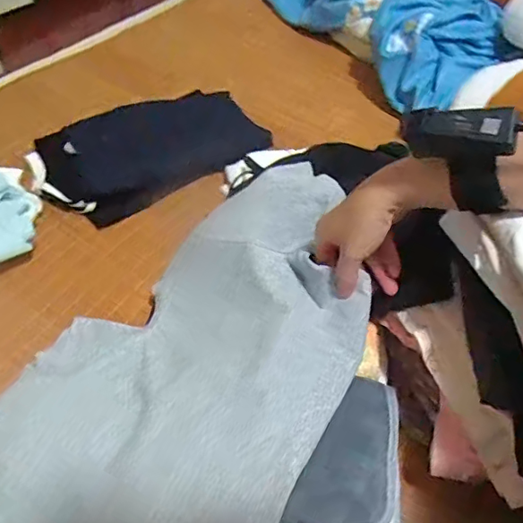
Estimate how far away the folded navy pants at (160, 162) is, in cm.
79.7
